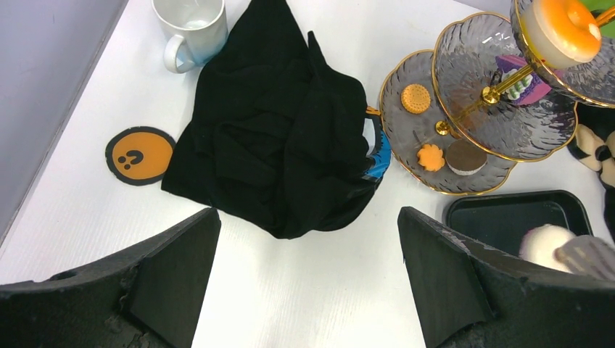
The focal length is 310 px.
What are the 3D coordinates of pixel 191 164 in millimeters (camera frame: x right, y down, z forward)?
(-158, -13, 408)

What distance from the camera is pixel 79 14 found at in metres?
0.429

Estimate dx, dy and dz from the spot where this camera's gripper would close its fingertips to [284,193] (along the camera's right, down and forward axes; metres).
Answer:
(-0.031, 0.003, 0.225)

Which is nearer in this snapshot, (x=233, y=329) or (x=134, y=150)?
(x=233, y=329)

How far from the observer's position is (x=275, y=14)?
0.484m

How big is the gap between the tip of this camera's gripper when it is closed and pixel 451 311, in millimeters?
74

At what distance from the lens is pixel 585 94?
9.95 inches

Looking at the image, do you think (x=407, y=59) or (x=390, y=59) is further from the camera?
(x=390, y=59)

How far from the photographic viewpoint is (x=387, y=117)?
47.8cm

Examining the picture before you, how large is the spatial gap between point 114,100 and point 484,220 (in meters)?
0.566

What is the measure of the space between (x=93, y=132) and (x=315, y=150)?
29.9 cm

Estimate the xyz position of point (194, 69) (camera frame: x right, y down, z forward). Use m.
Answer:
(-0.174, -0.156, 0.457)

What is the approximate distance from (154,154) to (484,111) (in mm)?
431

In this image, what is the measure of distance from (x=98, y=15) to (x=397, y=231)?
0.533m

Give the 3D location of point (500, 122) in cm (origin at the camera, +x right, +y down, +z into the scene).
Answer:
(23.2, -6.6, 38.4)

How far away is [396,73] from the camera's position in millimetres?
479

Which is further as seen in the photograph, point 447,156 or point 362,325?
point 447,156

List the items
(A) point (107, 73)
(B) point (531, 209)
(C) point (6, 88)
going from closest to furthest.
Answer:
1. (C) point (6, 88)
2. (A) point (107, 73)
3. (B) point (531, 209)

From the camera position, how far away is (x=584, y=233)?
48.1 centimetres

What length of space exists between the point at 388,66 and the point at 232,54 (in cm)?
25.0

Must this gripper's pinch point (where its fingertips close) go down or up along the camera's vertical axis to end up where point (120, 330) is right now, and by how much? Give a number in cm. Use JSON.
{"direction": "down", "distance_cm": 1.7}

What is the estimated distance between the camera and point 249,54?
1.484 feet

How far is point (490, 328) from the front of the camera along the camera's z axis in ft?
0.241

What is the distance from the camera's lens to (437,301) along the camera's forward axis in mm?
103

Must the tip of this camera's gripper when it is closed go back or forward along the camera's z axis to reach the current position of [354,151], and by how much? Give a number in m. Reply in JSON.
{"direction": "forward", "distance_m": 0.214}

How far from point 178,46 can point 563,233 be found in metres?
0.529

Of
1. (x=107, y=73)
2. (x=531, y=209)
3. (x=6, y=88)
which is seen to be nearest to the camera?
(x=6, y=88)
